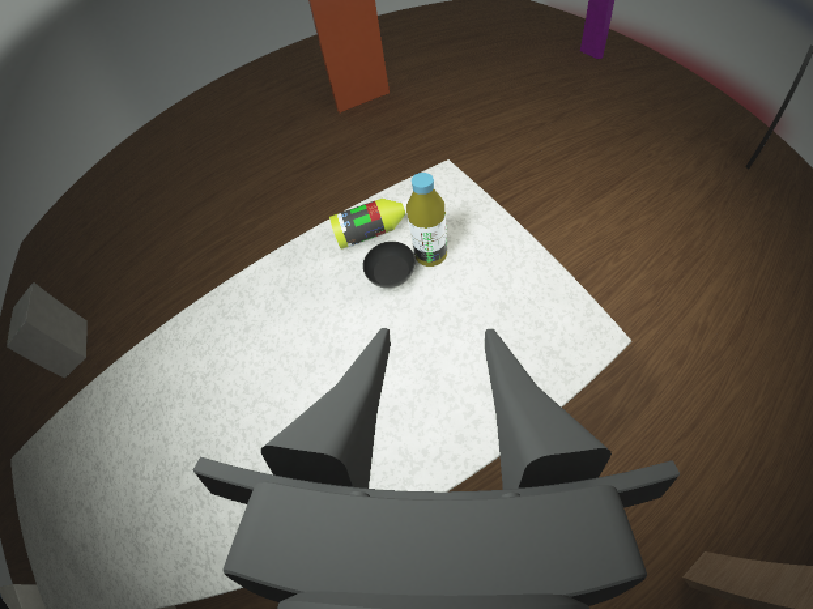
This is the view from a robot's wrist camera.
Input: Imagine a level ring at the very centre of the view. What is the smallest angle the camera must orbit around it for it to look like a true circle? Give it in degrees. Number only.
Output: 28
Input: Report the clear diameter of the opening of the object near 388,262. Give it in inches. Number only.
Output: 3.3
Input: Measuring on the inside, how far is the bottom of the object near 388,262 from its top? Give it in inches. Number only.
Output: 0.9
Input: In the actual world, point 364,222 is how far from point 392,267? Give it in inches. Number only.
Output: 3.6
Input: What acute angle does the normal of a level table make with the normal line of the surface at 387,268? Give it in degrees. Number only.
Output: 0
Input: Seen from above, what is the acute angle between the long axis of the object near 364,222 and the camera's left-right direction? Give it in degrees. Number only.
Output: 19
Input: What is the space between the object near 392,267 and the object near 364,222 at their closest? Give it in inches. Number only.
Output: 1.0
